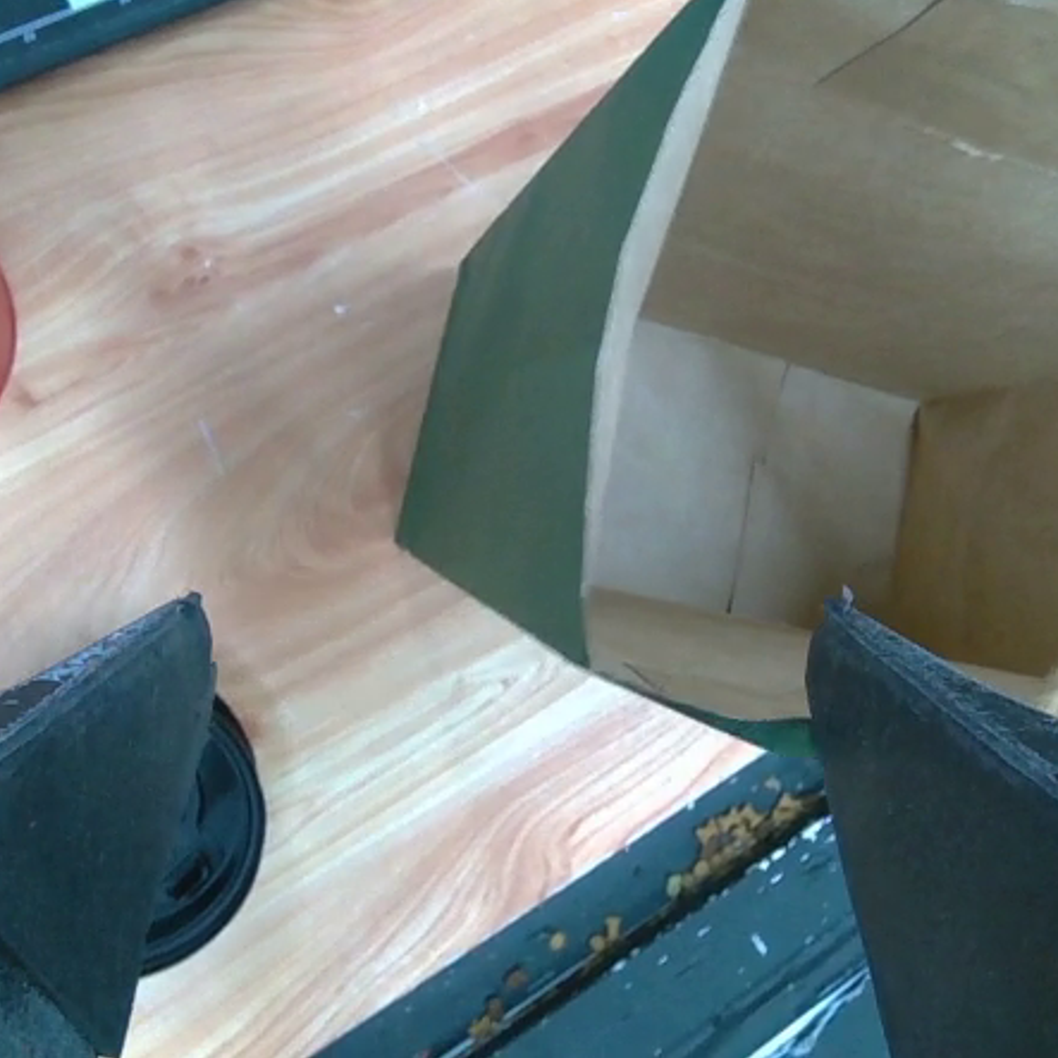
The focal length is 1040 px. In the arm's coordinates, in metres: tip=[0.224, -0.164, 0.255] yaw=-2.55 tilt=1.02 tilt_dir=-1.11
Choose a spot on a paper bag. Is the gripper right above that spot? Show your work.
Paper bag: at (980, 311)
Going straight down, the gripper lands at: (369, 614)
Gap right in the image: about 0.180 m
Gap up in the image: about 0.099 m
Image right, in the arm's axes = (cos(yaw), sin(yaw)) = (cos(-2.55), sin(-2.55)) = (-0.830, -0.558)
Image up, in the arm's axes = (-sin(yaw), cos(yaw)) = (0.558, -0.830)
Move = gap right * image right + gap up * image up = 0.180 * (-0.830, -0.558) + 0.099 * (0.558, -0.830) = (-0.094, -0.183) m
Goal = tip + move = (0.224, -0.164) + (-0.094, -0.183) = (0.130, -0.347) m
Distance to move = sqrt((-0.094)^2 + (-0.183)^2) = 0.206 m
Lined up (within 0.02 m)? 0.206 >= 0.02, so no
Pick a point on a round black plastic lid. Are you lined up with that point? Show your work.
Round black plastic lid: at (220, 837)
Going straight down, the gripper lands at: (369, 614)
Gap right in the image: about -0.048 m
Gap up in the image: about -0.070 m
Image right, in the arm's axes = (cos(yaw), sin(yaw)) = (cos(-2.55), sin(-2.55)) = (-0.830, -0.558)
Image up, in the arm's axes = (-sin(yaw), cos(yaw)) = (0.558, -0.830)
Move = gap right * image right + gap up * image up = -0.048 * (-0.830, -0.558) + (-0.070) * (0.558, -0.830) = (0.001, 0.085) m
Goal = tip + move = (0.224, -0.164) + (0.001, 0.085) = (0.225, -0.079) m
Distance to move = sqrt(0.001^2 + 0.085^2) = 0.085 m
Lined up (within 0.02 m)? 0.085 >= 0.02, so no
